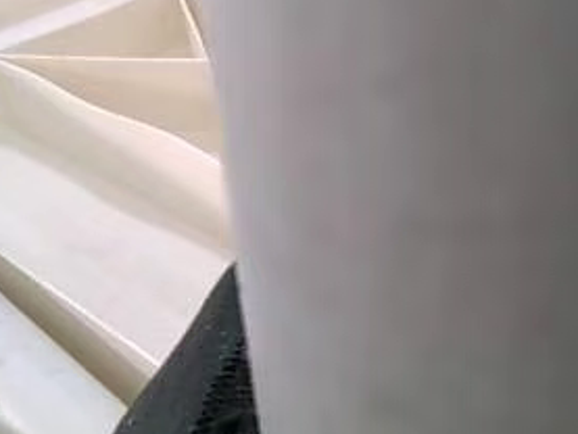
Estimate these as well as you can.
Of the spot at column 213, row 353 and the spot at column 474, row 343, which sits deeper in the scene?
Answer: The spot at column 213, row 353
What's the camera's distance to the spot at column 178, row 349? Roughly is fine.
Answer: 7 cm
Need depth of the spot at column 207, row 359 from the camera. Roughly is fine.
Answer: 7 cm
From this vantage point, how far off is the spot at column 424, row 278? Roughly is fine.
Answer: 5 cm
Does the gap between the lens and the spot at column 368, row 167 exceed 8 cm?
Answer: No
